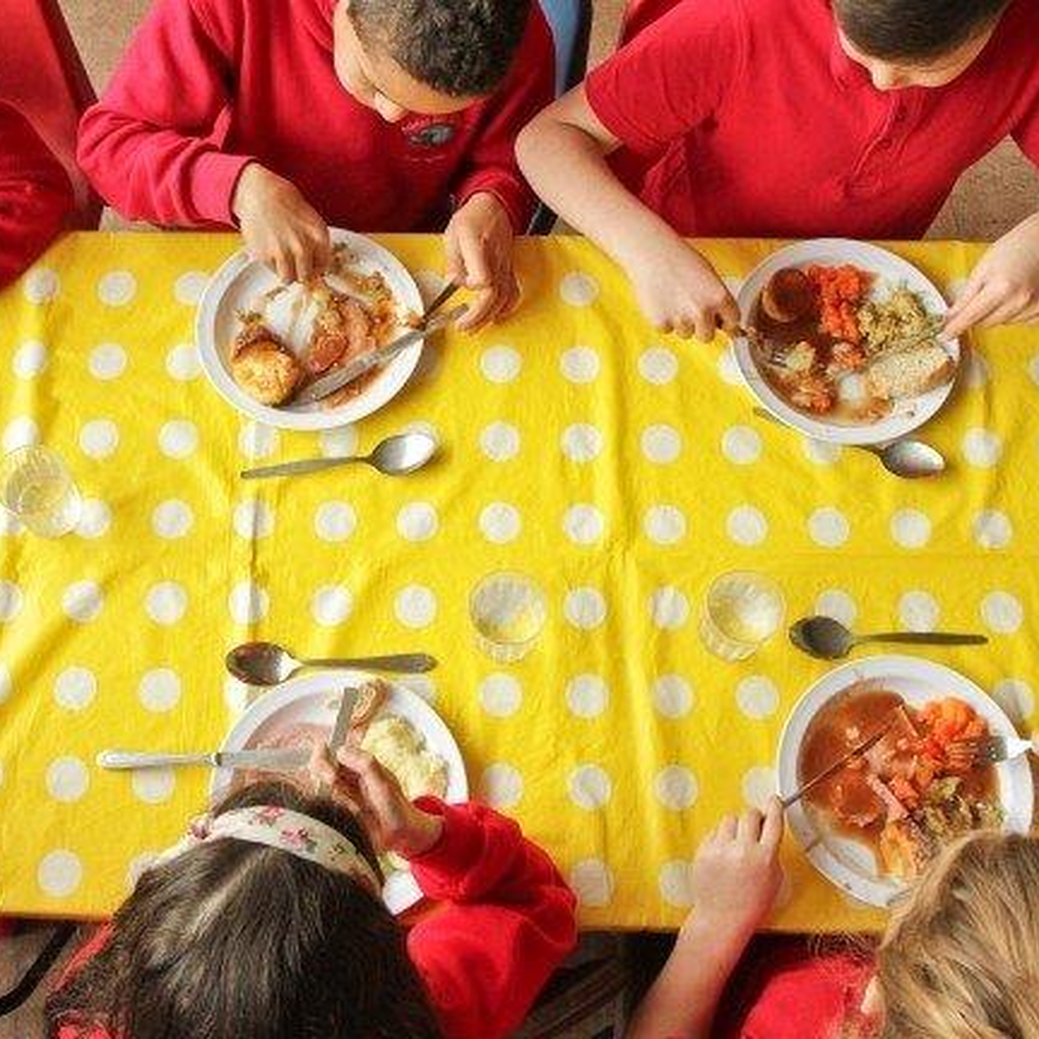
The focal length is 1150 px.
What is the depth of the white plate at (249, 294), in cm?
154.3
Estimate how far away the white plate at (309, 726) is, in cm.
133.4
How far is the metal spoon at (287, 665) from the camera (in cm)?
135.7
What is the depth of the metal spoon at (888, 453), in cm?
144.9
